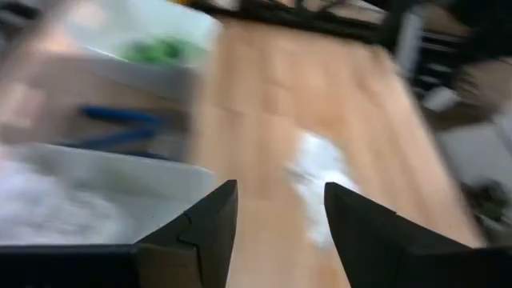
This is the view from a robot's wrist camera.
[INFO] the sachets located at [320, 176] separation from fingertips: 28cm
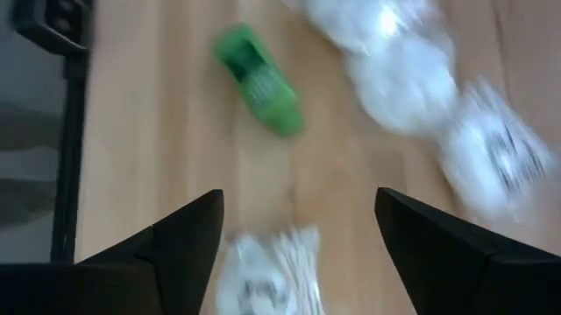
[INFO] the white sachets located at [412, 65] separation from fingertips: 17cm
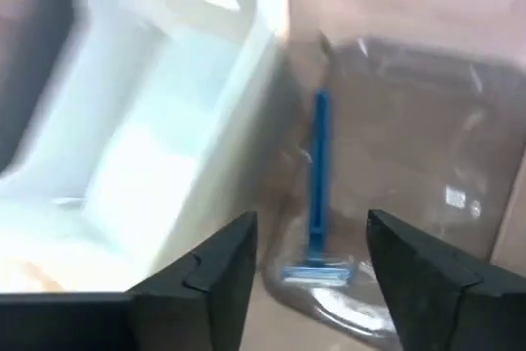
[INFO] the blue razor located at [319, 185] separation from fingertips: 9cm
